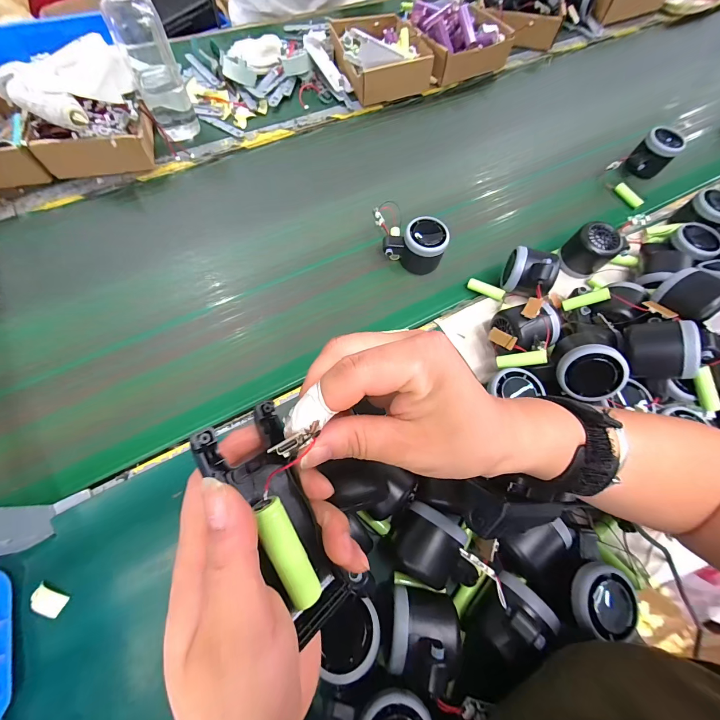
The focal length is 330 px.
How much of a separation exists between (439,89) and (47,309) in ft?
2.38

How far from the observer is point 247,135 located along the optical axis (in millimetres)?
534

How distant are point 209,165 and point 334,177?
19.7 centimetres

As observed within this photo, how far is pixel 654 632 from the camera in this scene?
74.4 cm

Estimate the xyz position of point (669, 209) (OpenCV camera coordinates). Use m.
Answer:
(0.488, -0.237, 0.513)

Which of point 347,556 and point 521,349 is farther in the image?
point 521,349

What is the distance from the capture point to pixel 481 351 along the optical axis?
40.8 cm

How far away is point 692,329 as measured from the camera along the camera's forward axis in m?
0.31

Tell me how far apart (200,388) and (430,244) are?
346mm

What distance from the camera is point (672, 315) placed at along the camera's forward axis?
0.35 meters

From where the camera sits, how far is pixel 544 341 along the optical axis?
0.35m

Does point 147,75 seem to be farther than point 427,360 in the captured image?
Yes

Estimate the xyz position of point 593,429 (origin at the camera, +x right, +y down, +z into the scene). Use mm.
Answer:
(129, 39, 180)

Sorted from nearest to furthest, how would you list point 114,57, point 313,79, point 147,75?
point 114,57 → point 147,75 → point 313,79

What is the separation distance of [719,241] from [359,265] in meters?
0.48

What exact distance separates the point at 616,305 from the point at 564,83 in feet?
1.98

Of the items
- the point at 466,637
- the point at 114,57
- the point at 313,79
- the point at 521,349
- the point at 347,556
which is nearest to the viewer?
the point at 347,556

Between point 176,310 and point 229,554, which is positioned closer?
point 229,554

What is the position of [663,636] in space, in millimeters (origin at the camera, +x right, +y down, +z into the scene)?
(685, 624, 734)

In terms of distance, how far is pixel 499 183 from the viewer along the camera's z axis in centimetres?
56.1

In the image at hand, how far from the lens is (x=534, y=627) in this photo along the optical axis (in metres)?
0.24

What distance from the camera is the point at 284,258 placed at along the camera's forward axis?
0.46 metres

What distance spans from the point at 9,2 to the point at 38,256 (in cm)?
188.2
